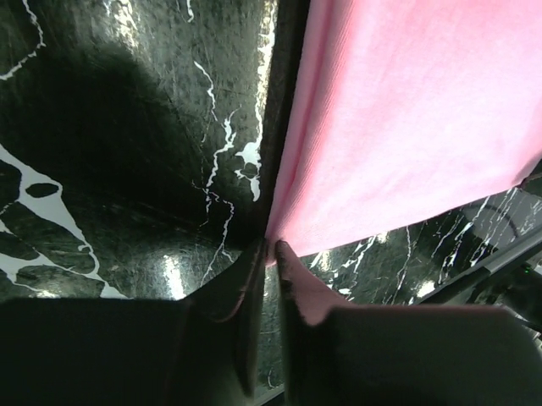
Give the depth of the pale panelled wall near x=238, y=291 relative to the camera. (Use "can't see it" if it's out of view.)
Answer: can't see it
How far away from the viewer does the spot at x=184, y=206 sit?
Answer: The spot at x=184, y=206 appears at a camera distance of 4.7 in.
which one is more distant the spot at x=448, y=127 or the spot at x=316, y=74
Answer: Between the spot at x=448, y=127 and the spot at x=316, y=74, the more distant from the lens is the spot at x=448, y=127.
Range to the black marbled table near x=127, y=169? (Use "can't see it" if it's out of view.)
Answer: The black marbled table near x=127, y=169 is at a depth of 4.0 in.
